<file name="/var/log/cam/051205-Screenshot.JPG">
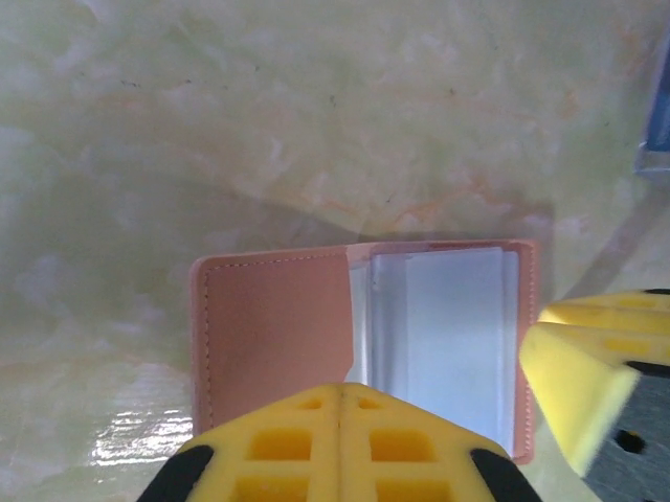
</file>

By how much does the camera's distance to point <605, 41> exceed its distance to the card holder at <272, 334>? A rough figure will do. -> 55 millimetres
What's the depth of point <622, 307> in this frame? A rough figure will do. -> 136 millimetres
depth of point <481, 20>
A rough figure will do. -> 172 millimetres
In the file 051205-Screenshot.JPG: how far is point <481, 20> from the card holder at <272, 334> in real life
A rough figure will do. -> 154 millimetres
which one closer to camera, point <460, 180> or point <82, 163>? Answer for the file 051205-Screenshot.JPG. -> point <82, 163>
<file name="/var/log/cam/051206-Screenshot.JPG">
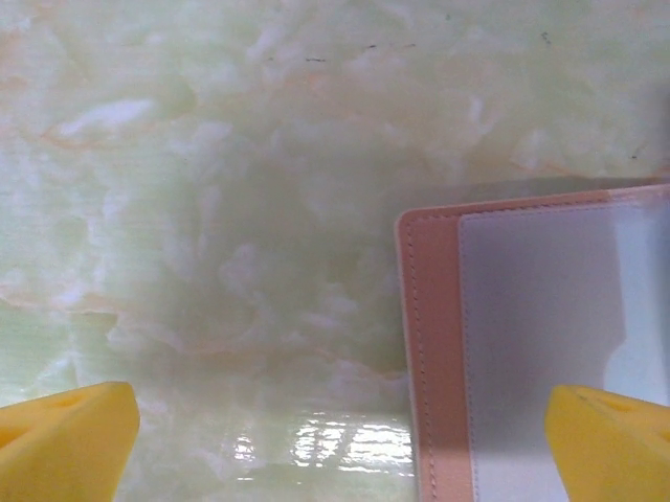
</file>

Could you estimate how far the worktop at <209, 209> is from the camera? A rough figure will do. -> 124 millimetres
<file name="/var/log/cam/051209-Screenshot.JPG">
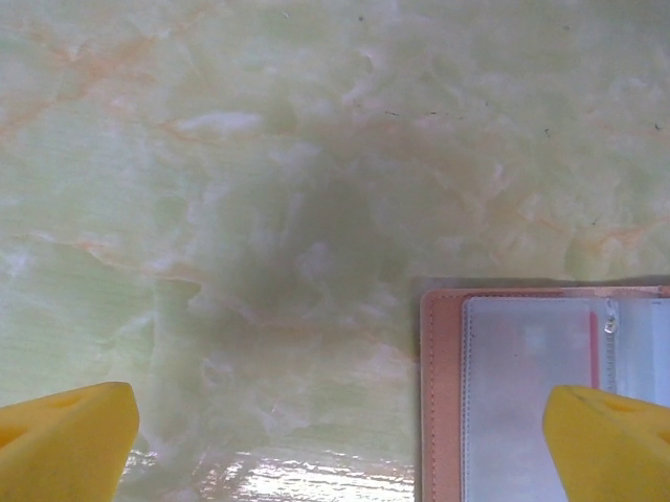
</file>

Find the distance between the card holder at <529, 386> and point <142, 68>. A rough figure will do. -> 188 millimetres
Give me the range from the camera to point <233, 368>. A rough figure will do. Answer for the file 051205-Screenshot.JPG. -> 139 millimetres
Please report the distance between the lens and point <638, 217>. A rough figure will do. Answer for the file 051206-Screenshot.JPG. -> 118 millimetres
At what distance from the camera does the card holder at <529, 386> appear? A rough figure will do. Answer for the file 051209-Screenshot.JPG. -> 157 millimetres
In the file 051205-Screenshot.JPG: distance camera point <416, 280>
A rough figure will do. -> 165 millimetres
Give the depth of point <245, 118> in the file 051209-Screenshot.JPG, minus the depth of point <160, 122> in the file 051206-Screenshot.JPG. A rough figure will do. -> 30 millimetres
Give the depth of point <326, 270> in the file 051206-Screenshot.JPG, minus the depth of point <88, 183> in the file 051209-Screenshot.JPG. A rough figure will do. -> -23 millimetres
